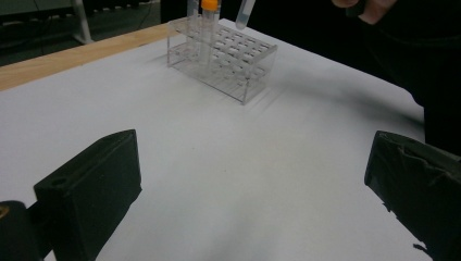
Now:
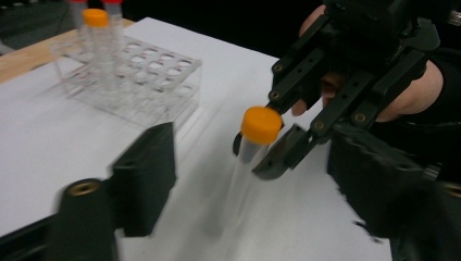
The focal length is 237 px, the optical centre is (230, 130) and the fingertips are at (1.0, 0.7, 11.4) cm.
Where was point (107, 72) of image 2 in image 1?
[205, 46]
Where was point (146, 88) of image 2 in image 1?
[235, 59]
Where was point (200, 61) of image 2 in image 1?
[276, 47]
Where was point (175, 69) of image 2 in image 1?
[256, 49]
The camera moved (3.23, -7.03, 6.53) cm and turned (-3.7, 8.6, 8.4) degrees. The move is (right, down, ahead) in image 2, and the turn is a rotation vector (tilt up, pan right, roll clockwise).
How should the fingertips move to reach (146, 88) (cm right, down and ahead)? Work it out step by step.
Match in image 1: (235, 59)
Lens distortion: small
With the camera's turn undone = (235, 59) rotated by (3.7, -8.6, -8.4) degrees = (187, 44)
Parallax in y = 44 - 88 = -44 px
Pixels from centre = 44 - 130 = -86 px
Depth = (focal length * move down - pixels from centre * move ahead) / parallax = (237 * (-7.03) - (-86) * 6.53) / (-44) = (-1666.11 - (-561.58)) / (-44) = -1104.53 / (-44) = 25.1 cm
Right of the camera = (x - centre x) * depth / focal length = (146 - 230) * 25.1 / 237 = -8.9 cm
Down from the camera = (y - centre y) * depth / focal length = (88 - 130) * 25.1 / 237 = -4.4 cm
From the fingertips = (right, down, depth) - fingertips = (-8.9, -4.4, 25.1) - (1.0, 0.7, 11.4) = (-9.9, -5.1, 13.7) cm
Between the fingers? no
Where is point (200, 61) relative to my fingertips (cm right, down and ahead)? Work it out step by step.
Match in image 1: (276, 47)
Lens distortion: small
With the camera's turn undone = (276, 47) rotated by (3.7, -8.6, -8.4) degrees = (227, 27)
Parallax in y = 27 - 61 = -34 px
Pixels from centre = 27 - 130 = -103 px
Depth = (focal length * move down - pixels from centre * move ahead) / parallax = (237 * (-7.03) - (-103) * 6.53) / (-34) = (-1666.11 - (-672.59)) / (-34) = -993.52 / (-34) = 29.2 cm
Right of the camera = (x - centre x) * depth / focal length = (200 - 230) * 29.2 / 237 = -3.7 cm
Down from the camera = (y - centre y) * depth / focal length = (61 - 130) * 29.2 / 237 = -8.5 cm
From the fingertips = (right, down, depth) - fingertips = (-3.7, -8.5, 29.2) - (1.0, 0.7, 11.4) = (-4.7, -9.2, 17.8) cm
Between the fingers? no
